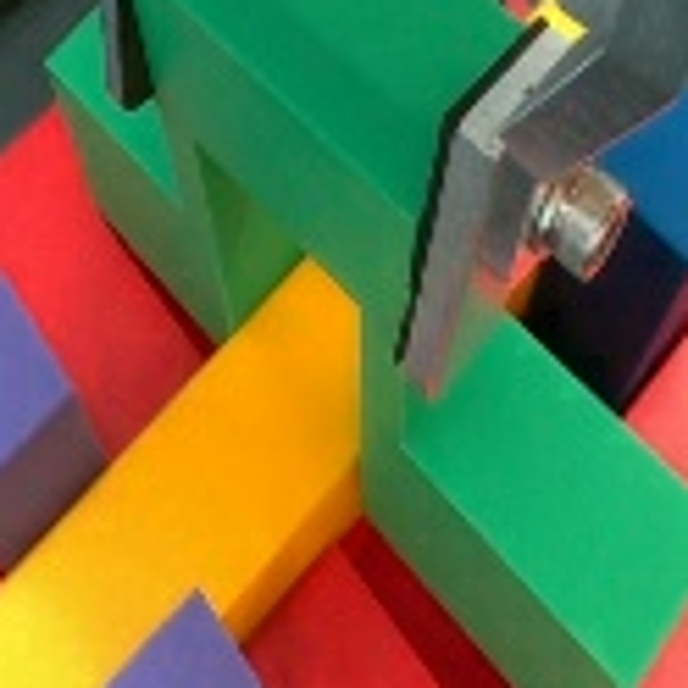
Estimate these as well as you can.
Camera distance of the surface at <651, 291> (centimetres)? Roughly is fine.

Looks like 19cm.

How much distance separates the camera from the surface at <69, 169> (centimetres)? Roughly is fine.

Roughly 25cm from the viewpoint.

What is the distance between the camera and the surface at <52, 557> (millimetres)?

Estimated at 185mm.

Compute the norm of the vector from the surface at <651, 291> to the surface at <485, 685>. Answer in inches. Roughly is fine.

Estimated: 4in.

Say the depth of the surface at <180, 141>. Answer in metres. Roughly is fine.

I'd say 0.17m.

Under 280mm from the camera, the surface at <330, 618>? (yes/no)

yes

